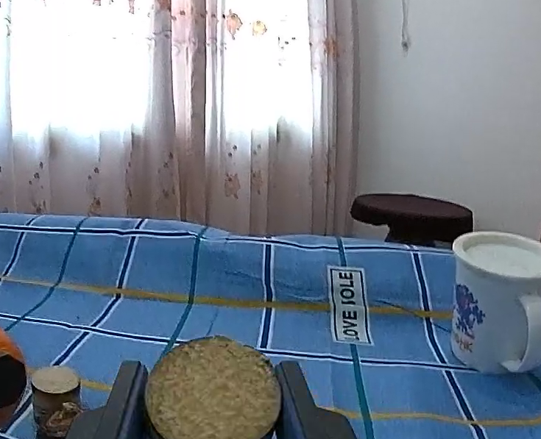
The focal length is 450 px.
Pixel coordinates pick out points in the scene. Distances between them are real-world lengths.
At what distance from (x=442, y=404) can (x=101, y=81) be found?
1379mm

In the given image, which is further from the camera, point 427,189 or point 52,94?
point 427,189

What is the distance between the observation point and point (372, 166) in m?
2.645

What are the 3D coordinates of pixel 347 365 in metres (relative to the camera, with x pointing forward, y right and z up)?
(0.344, 0.064, -0.114)

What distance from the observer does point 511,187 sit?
7.180 ft

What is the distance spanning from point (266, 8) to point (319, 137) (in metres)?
0.728

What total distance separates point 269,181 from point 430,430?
76.38 inches

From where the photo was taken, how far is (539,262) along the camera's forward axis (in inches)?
12.81

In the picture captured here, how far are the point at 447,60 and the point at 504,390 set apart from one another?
93.88 inches

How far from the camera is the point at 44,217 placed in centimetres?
53.4

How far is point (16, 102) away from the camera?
1113 millimetres

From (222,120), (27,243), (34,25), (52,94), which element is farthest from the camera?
(222,120)

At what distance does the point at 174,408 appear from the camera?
97 millimetres

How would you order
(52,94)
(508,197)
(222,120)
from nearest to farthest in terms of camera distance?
(52,94) → (222,120) → (508,197)

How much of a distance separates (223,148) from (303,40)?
80.5 cm

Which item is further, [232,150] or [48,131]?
[232,150]

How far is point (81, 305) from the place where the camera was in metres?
0.420

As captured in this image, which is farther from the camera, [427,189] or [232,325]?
[427,189]

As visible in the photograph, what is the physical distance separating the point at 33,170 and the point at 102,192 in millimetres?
258

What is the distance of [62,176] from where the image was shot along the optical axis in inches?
51.28

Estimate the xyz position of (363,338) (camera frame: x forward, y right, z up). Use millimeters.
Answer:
(394, 86, -106)

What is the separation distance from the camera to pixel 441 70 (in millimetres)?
2327

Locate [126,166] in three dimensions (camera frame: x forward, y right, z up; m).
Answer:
(1.474, -0.485, 0.185)
